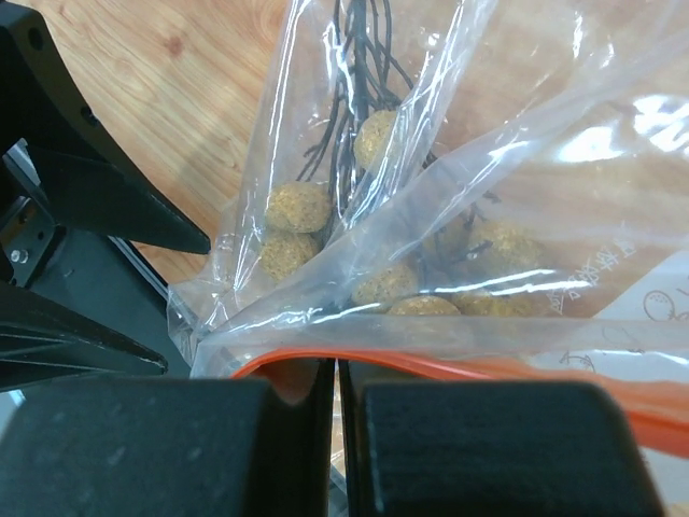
Point <289, 379> is it farther from camera than point <201, 320>?
(a) Yes
(b) No
b
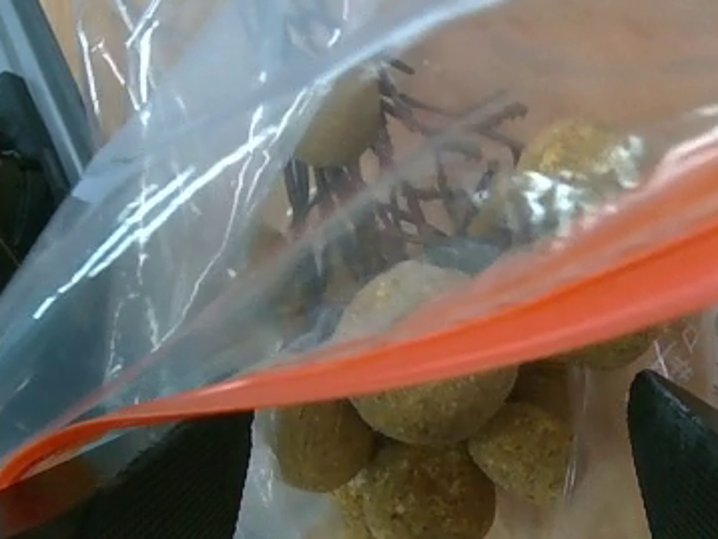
Point <43, 11> is it farther from camera than point <384, 465>?
(a) Yes
(b) No
a
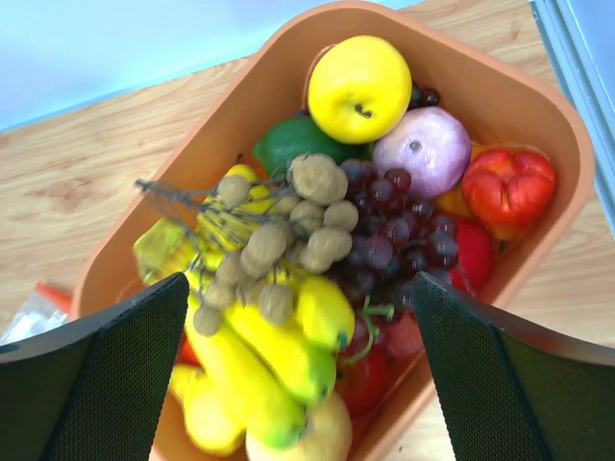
Point <190, 69> is it farther from camera than point <292, 278>?
(a) Yes
(b) No
a
